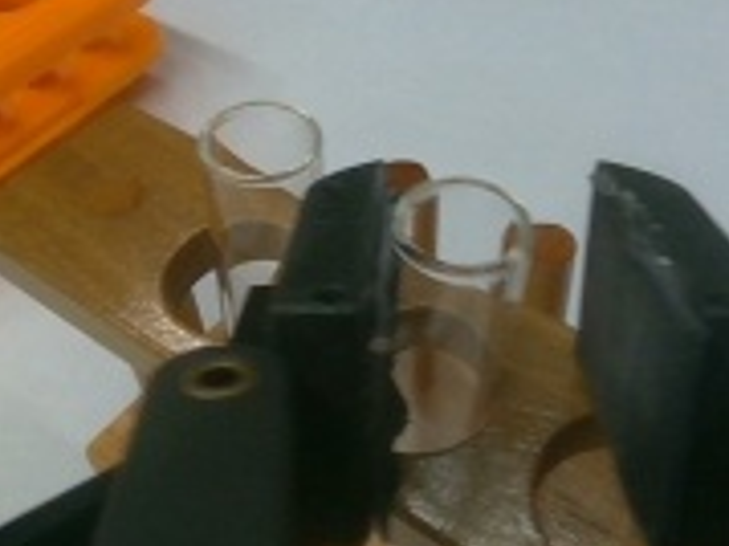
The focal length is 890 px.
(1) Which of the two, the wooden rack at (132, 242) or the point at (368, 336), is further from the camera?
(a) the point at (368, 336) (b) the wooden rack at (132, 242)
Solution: (b) the wooden rack at (132, 242)
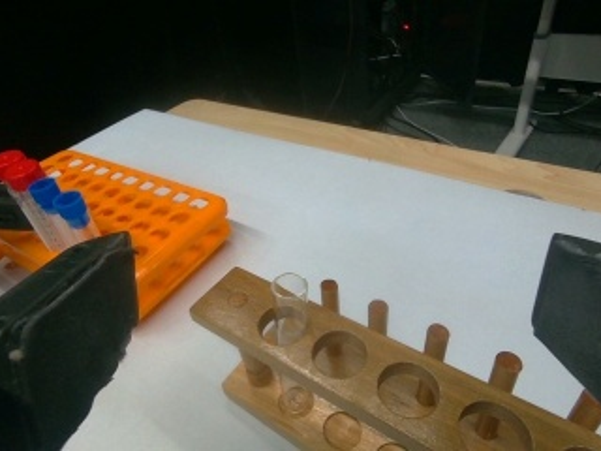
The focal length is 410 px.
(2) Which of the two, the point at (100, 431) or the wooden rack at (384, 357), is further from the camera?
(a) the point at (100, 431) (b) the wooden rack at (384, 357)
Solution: (a) the point at (100, 431)
